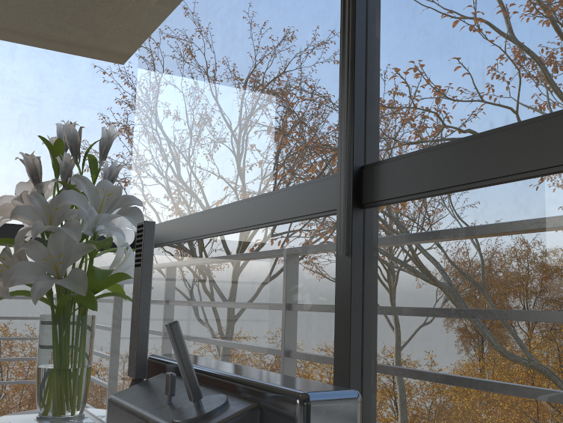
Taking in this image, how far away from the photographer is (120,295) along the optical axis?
1.79 metres

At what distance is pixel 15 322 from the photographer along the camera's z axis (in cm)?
503

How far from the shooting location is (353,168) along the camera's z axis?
142cm

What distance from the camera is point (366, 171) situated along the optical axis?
4.62ft

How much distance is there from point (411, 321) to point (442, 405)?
47127mm

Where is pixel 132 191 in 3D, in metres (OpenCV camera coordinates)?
(-1.14, -0.15, 5.12)

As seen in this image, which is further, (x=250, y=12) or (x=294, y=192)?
(x=250, y=12)

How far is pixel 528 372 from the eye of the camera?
32.9m

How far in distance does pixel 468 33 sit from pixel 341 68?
162cm

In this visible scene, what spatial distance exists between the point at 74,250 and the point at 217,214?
1.78 ft

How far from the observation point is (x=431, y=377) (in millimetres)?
4102

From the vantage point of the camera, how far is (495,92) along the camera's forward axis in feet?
9.09

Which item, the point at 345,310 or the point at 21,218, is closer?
the point at 345,310

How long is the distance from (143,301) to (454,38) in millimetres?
2418

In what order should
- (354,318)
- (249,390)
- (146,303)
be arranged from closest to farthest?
(249,390) → (146,303) → (354,318)

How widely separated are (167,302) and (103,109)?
1876mm

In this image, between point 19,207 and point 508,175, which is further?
point 19,207

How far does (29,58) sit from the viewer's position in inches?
216

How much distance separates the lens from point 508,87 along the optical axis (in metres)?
15.8

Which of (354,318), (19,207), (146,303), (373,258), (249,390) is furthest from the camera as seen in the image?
(373,258)

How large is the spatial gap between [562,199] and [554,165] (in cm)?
165

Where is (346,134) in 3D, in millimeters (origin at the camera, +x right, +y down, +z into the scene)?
(143, -170, 1454)

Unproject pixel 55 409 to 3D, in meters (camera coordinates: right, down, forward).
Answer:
(-0.56, 0.49, 1.68)
